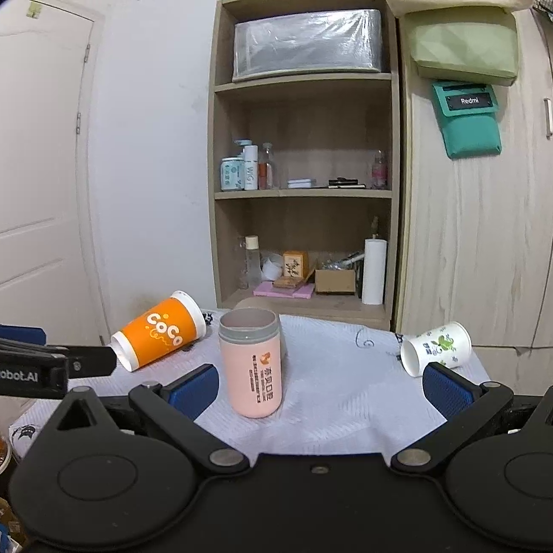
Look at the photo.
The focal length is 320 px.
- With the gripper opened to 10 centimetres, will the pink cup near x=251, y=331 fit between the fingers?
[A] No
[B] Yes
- [B]
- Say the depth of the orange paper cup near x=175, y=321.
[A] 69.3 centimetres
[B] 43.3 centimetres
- [B]
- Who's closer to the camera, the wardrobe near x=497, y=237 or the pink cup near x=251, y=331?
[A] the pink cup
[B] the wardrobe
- [A]
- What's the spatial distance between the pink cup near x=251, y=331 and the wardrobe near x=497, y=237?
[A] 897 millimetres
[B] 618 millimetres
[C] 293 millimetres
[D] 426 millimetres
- [B]
